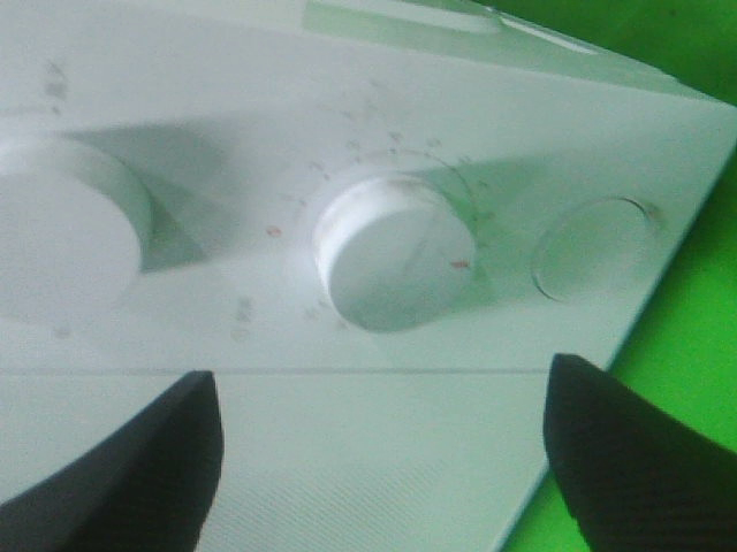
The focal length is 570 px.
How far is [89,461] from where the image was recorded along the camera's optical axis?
0.244 ft

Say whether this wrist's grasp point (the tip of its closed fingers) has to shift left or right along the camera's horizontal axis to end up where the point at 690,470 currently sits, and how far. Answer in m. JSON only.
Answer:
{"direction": "right", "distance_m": 0.043}

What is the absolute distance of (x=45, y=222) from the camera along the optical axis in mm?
110

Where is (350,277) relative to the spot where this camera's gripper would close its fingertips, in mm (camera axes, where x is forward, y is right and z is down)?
(10, -4, -26)

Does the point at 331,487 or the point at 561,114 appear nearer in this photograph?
the point at 561,114

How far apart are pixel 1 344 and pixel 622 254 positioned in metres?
0.162

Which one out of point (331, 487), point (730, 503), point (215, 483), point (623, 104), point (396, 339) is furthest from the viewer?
point (331, 487)

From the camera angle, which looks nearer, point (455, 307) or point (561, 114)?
point (561, 114)

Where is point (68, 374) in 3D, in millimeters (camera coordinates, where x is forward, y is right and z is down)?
(148, -77, 30)

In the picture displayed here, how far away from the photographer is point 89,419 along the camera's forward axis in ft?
0.518

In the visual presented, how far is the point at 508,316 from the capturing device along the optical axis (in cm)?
16.7

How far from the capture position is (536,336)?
0.174 m

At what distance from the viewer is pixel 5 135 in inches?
4.33

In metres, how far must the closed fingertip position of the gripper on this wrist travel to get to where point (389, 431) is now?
0.071

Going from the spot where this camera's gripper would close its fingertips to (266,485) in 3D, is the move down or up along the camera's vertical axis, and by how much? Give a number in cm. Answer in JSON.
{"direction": "down", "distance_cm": 4.4}

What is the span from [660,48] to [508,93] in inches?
4.14

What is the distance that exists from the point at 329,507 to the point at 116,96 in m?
0.153

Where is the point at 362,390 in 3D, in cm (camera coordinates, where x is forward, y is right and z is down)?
(17.3, -0.2, 4.1)

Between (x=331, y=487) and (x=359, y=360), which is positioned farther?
(x=331, y=487)

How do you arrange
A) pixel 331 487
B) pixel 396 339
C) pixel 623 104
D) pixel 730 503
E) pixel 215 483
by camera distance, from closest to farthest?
pixel 730 503
pixel 215 483
pixel 623 104
pixel 396 339
pixel 331 487

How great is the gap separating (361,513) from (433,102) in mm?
151

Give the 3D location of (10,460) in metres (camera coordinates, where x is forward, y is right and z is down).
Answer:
(0.160, -0.098, 0.057)

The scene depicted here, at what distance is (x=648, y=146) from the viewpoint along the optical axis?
14.5 centimetres

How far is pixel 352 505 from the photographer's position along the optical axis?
0.671 feet

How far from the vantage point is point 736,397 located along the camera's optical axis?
0.159m

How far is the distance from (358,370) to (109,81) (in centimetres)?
9.9
